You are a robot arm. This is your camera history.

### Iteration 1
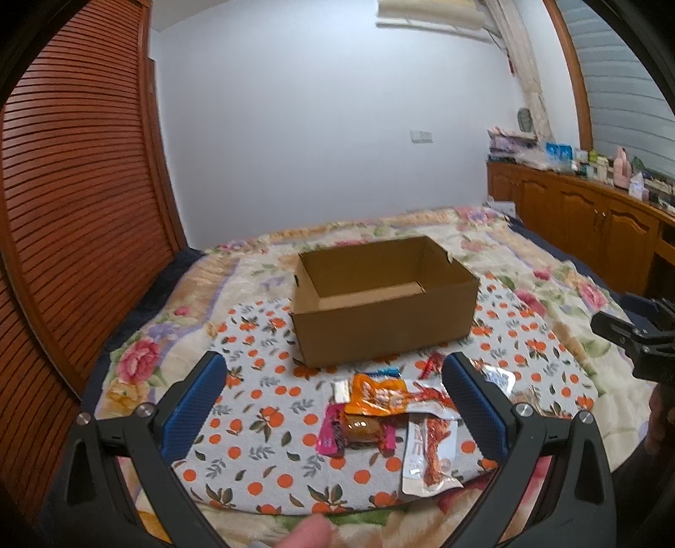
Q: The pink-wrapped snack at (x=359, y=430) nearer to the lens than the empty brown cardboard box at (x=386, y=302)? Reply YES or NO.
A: YES
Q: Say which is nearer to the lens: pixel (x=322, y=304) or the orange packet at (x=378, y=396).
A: orange packet at (x=378, y=396)
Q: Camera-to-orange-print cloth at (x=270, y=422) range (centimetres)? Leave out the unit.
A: 33.9

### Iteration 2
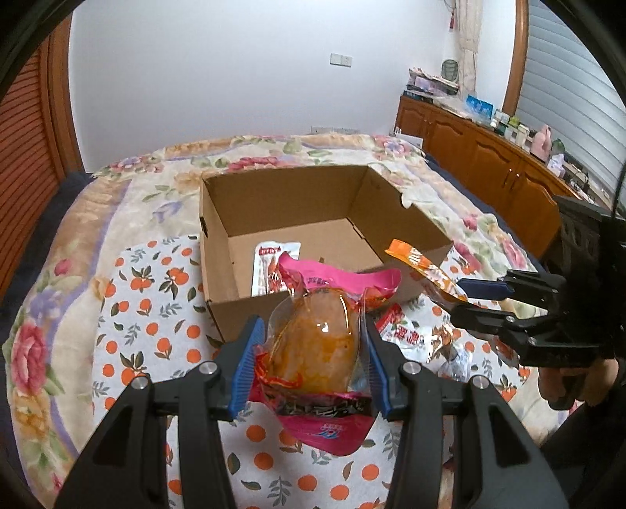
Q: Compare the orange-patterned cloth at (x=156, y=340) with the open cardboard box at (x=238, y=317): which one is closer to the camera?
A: open cardboard box
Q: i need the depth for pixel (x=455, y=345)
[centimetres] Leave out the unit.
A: 29.6
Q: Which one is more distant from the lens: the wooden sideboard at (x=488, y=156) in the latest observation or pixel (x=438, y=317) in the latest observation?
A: wooden sideboard at (x=488, y=156) in the latest observation
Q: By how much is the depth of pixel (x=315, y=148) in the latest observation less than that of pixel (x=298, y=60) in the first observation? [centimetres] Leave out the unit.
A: 49.0
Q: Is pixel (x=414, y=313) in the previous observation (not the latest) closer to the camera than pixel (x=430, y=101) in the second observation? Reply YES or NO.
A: YES
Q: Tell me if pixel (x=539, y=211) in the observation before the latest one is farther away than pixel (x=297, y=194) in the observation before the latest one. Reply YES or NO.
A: NO
